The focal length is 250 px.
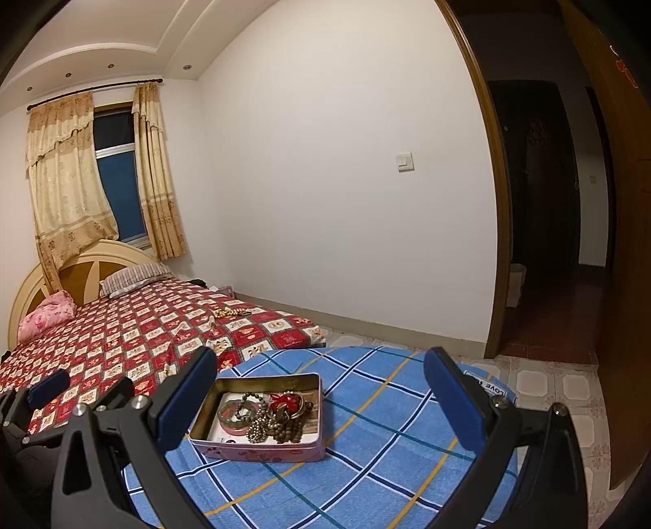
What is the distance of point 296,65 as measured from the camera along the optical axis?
3.996 ft

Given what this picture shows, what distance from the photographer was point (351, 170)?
4.233 feet

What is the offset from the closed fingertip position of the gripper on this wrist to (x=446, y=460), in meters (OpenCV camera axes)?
(0.159, 0.192, 0.088)

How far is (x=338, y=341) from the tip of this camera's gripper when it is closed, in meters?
1.578

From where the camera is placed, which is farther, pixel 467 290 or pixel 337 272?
pixel 337 272

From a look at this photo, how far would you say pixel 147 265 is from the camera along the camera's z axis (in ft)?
5.556

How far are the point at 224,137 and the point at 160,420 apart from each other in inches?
95.46

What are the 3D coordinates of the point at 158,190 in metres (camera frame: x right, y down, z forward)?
(-1.459, -0.794, 1.836)

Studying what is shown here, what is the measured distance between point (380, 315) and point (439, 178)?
2.889ft

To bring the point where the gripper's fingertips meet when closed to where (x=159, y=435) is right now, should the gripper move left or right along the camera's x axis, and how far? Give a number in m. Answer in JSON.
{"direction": "left", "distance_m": 0.053}

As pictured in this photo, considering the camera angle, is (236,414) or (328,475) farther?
(236,414)

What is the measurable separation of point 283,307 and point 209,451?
1856mm

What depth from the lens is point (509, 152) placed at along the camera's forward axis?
128.2 cm

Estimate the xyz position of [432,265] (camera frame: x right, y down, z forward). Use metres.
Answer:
(0.585, -0.062, 1.180)

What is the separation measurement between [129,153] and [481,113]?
2.717 metres

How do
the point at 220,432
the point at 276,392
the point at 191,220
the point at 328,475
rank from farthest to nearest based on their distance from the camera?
the point at 191,220
the point at 276,392
the point at 220,432
the point at 328,475

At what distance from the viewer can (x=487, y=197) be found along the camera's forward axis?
2.903 feet

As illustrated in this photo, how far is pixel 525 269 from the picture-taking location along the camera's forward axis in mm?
1400

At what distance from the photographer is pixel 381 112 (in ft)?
3.437

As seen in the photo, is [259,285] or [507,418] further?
[259,285]

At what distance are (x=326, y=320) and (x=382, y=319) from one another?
0.475 meters

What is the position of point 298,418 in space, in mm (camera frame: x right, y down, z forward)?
(-31, 219, 341)

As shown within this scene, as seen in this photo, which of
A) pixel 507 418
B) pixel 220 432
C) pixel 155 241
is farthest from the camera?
pixel 155 241

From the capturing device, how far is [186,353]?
22.60 inches

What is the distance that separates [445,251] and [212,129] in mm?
2330

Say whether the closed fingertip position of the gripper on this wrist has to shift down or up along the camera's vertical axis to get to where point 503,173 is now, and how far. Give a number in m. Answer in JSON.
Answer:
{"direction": "up", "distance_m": 0.488}

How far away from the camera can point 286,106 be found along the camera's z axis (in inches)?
55.02
